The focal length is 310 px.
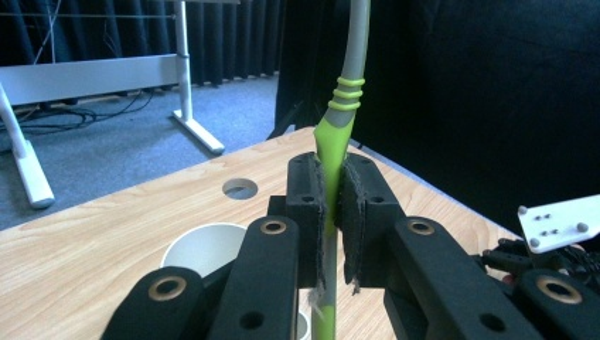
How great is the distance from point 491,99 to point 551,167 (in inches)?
11.38

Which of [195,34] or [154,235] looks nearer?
[154,235]

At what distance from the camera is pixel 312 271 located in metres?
0.083

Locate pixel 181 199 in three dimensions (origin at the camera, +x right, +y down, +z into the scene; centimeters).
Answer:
(-15.6, 3.8, 40.3)

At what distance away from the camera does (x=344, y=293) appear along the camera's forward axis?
0.321 m

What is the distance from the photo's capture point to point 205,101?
2075mm

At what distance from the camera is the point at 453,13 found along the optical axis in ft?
3.472

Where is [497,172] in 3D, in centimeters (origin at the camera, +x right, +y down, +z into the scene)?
(71.5, 0.6, 110.7)

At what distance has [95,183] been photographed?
1285 millimetres

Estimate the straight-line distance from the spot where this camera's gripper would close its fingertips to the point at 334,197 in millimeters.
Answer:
10

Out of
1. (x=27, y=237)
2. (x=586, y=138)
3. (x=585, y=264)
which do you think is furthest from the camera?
(x=586, y=138)

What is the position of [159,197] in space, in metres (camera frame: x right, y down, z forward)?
(-0.184, 0.036, 0.399)

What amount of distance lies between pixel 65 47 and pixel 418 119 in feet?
5.688

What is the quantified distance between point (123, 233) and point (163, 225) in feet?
0.136

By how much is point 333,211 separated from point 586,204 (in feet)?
0.872

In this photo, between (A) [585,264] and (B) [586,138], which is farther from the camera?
(B) [586,138]

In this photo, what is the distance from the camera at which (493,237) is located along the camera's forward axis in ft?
1.403

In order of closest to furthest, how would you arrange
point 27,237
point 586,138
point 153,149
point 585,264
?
point 585,264, point 27,237, point 586,138, point 153,149

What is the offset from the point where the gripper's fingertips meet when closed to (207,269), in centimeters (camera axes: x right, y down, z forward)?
(-8.7, 7.6, 14.4)

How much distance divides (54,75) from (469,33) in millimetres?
1652

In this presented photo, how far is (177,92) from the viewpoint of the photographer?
2.144m

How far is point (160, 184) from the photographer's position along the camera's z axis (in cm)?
42.0

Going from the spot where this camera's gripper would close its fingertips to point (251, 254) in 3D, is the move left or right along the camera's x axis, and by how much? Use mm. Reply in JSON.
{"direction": "left", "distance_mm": 20}

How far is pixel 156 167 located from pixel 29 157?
503mm

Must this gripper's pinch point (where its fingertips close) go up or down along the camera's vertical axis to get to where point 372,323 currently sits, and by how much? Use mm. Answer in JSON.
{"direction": "down", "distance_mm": 142}

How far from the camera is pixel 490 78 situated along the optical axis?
104.3 cm

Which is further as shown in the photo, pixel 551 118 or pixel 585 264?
pixel 551 118
